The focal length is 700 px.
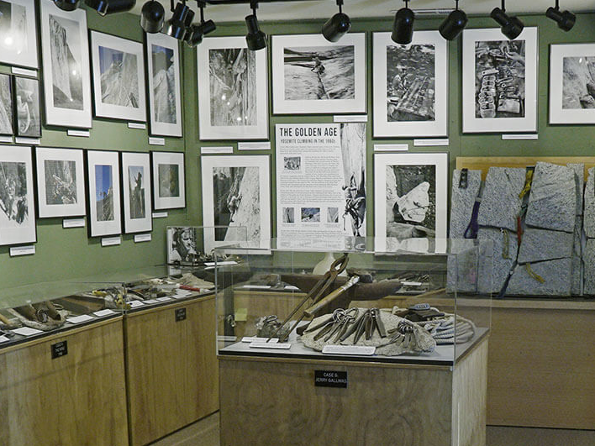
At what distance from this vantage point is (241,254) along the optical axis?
3.27 meters

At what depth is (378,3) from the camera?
204 inches

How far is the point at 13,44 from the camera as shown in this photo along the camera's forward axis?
424 centimetres

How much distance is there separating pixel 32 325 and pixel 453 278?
7.60ft

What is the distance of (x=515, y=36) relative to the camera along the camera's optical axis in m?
4.83

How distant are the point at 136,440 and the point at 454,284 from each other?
2647 millimetres

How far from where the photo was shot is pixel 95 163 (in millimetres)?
4951

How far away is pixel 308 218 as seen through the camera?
5909 mm

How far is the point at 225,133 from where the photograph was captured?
5964 mm

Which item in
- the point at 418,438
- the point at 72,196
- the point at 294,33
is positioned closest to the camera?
the point at 418,438

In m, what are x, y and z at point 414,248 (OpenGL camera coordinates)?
(0.56, -0.12, -3.34)

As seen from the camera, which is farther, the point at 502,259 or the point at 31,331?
the point at 502,259

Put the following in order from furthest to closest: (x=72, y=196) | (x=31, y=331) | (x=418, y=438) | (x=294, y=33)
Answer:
(x=294, y=33), (x=72, y=196), (x=31, y=331), (x=418, y=438)

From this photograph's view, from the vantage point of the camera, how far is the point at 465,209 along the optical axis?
206 inches

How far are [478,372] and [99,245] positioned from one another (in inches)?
114

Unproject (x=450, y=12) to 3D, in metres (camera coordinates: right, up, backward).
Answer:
(1.19, 1.65, -5.39)

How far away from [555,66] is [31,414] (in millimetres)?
4422

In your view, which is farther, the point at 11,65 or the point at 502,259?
the point at 502,259

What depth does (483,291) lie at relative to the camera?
352 centimetres

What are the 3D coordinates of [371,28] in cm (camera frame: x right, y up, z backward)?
(60, 160, -568)

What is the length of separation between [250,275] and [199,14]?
3094mm

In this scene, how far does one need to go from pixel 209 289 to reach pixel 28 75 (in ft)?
6.39

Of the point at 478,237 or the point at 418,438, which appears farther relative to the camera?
the point at 478,237
